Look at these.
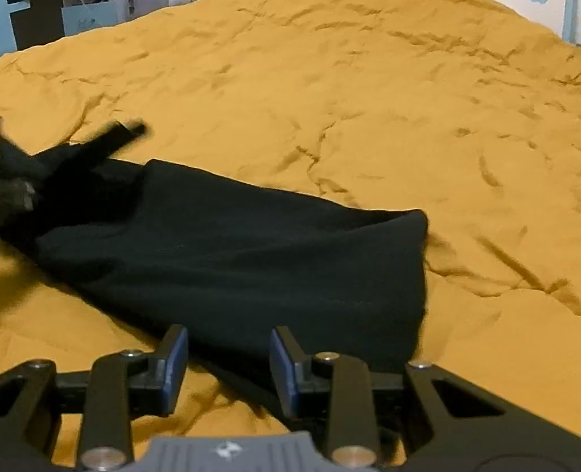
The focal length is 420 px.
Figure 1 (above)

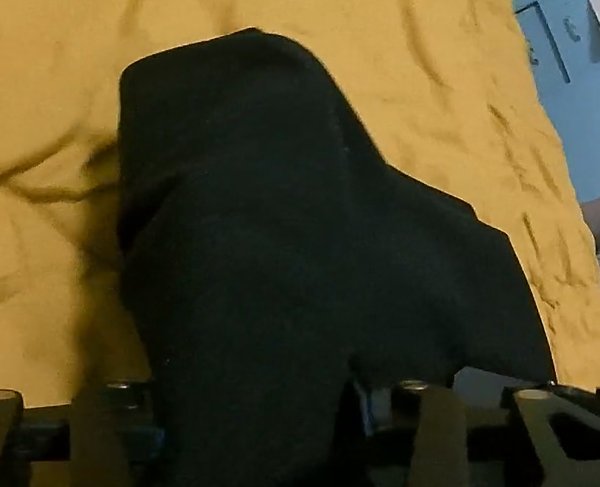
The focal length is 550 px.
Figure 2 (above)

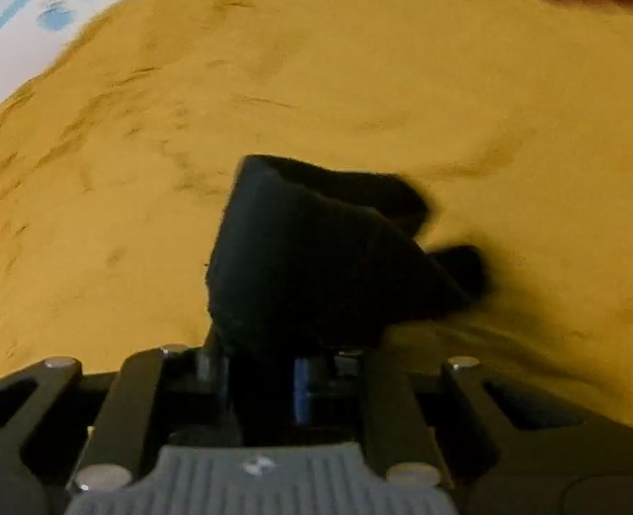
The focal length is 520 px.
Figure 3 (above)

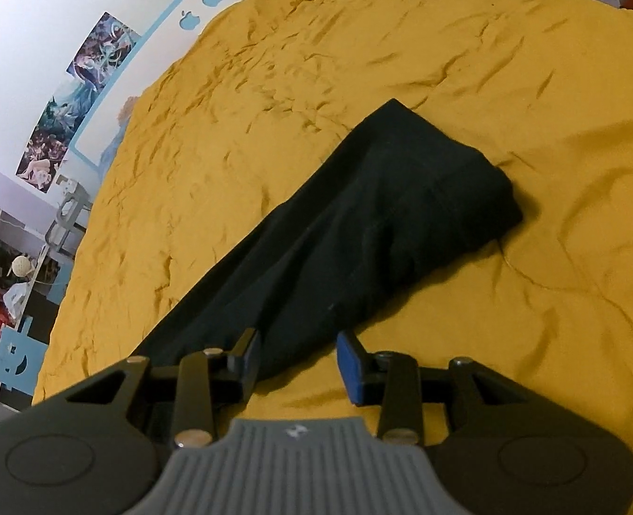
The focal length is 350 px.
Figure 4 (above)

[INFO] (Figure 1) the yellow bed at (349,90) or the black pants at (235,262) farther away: yellow bed
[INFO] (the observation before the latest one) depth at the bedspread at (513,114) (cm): 34
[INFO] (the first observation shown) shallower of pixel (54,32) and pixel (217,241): pixel (217,241)
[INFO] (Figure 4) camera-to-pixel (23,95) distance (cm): 141
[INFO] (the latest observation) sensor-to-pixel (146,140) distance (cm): 126
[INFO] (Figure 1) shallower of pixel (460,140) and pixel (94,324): pixel (94,324)
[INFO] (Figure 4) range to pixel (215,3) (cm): 140
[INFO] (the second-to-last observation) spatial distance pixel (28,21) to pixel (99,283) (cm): 146
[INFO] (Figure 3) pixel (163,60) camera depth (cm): 110
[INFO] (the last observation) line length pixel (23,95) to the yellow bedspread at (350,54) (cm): 218
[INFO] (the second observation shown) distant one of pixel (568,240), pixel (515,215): pixel (568,240)
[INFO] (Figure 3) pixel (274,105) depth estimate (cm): 60
